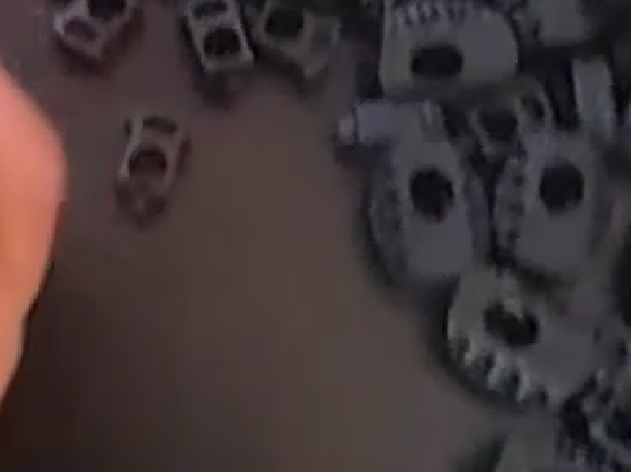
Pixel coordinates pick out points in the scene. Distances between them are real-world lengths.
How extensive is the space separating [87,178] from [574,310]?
0.08 metres

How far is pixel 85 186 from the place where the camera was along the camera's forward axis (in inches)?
7.65

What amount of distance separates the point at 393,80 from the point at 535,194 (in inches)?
1.07

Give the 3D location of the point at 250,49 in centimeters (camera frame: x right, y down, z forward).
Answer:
(-1.0, -2.9, 18.3)

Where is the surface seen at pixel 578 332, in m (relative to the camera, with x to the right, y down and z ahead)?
(0.037, 0.014, 0.178)

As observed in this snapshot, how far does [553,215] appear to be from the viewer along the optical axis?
181mm

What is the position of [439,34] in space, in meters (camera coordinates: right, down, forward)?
(0.019, -0.031, 0.183)

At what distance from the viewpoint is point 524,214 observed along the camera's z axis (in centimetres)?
18.1

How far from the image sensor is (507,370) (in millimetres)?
176

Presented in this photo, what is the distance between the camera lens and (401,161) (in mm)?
179

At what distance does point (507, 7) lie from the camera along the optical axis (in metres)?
0.19

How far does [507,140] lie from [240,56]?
43mm

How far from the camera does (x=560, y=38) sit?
0.615 feet

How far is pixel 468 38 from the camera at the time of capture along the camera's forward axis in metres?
0.18

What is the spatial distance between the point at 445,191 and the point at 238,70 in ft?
0.12

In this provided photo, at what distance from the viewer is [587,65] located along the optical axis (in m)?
0.19
